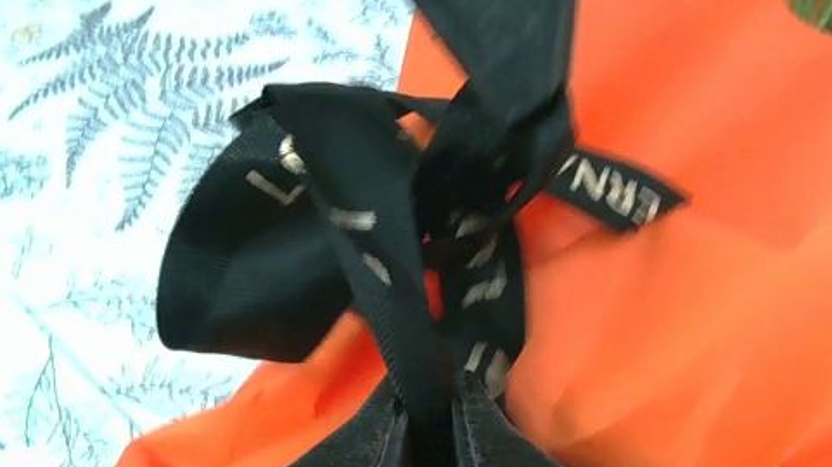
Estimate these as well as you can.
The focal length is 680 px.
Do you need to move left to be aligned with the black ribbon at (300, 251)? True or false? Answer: true
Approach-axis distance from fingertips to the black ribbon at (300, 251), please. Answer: 2.4 centimeters
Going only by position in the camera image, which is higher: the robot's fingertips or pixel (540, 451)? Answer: the robot's fingertips
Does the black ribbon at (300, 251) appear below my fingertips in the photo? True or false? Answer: false
